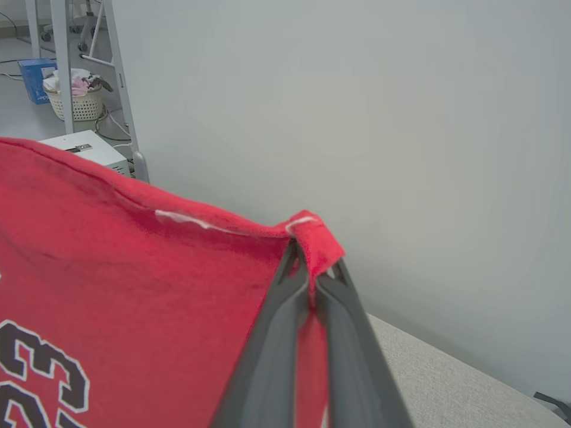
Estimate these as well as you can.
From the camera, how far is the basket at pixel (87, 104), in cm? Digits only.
141.6

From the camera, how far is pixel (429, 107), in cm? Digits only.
38.7

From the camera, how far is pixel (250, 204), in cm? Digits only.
70.5

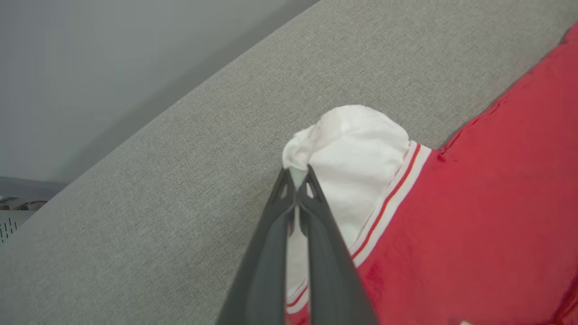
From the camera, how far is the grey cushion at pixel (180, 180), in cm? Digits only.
19.3

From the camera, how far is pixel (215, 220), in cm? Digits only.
18.1

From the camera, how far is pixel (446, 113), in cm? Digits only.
19.7

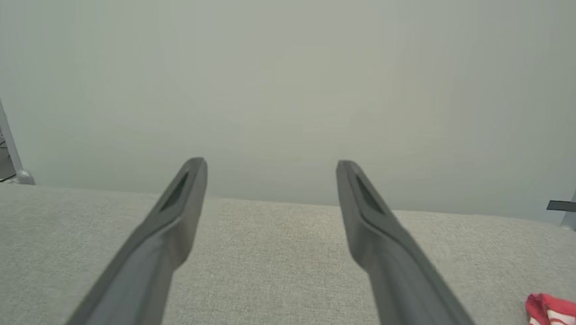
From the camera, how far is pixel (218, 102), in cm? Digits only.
60.9

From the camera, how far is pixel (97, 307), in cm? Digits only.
6.1

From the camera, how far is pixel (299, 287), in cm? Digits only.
31.6

